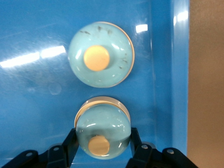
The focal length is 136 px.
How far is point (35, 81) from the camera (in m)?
0.16
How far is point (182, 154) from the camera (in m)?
0.10
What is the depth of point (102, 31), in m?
0.11
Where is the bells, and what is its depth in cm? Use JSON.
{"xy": [101, 54], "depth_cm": 10.3}
